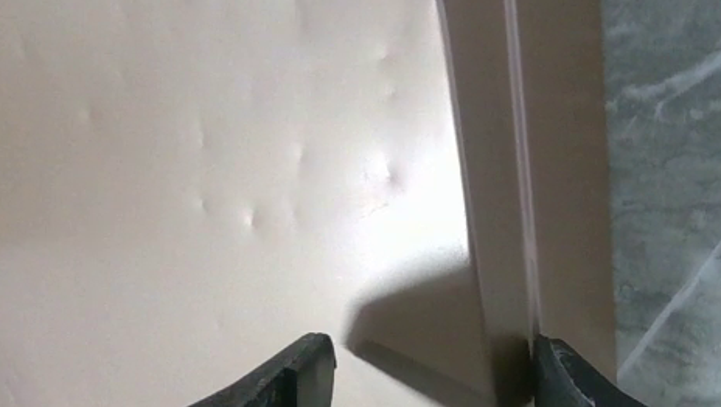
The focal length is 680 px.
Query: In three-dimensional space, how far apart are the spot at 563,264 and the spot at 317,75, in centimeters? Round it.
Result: About 7 centimeters apart.
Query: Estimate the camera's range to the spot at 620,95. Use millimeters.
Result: Roughly 173 millimeters from the viewpoint.
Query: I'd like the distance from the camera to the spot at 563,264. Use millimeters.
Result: Maybe 152 millimeters.
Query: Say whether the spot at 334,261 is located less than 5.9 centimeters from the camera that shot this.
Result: no
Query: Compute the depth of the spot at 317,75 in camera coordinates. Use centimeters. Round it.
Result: It's 14 centimeters away.
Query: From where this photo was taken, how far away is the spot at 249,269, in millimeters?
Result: The spot at 249,269 sits about 167 millimeters away.
